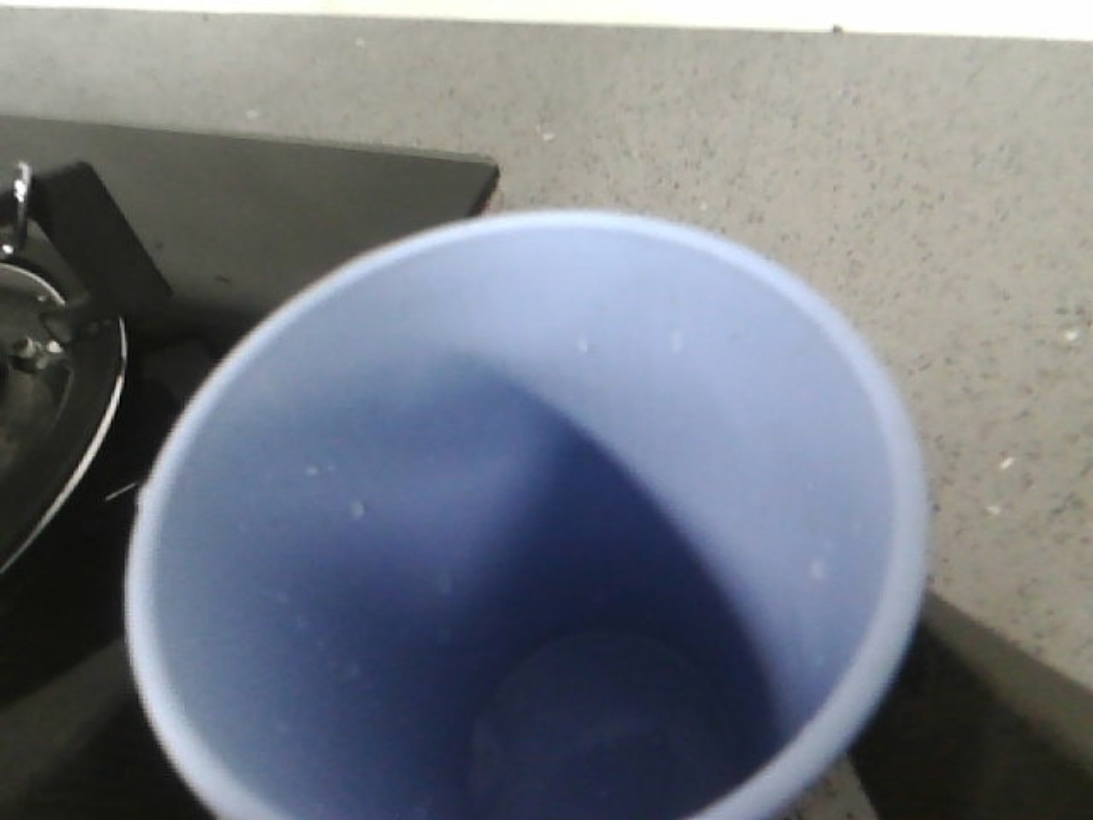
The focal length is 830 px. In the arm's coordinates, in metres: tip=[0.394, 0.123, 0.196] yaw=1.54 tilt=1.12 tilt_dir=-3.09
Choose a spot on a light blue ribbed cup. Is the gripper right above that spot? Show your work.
Light blue ribbed cup: at (537, 525)
Going straight down, the gripper lands at: (617, 780)
Error right in the image ≈ -0.006 m
Error up in the image ≈ 0.026 m
Image right, in the arm's axes = (cos(yaw), sin(yaw)) = (cos(1.54), sin(1.54)) = (0.031, 1.000)
Image up, in the arm's axes = (-sin(yaw), cos(yaw)) = (-1.000, 0.031)
Move = error right · image right + error up · image up = -0.006 · (0.031, 1.000) + 0.026 · (-1.000, 0.031) = (-0.026, -0.005) m
Target = tip + move = (0.394, 0.123) + (-0.026, -0.005) = (0.368, 0.118) m
Distance to move = √((-0.026)² + (-0.005)²) = 0.026 m
Lined up (within 0.02 m)? 0.026 ≥ 0.02, so no
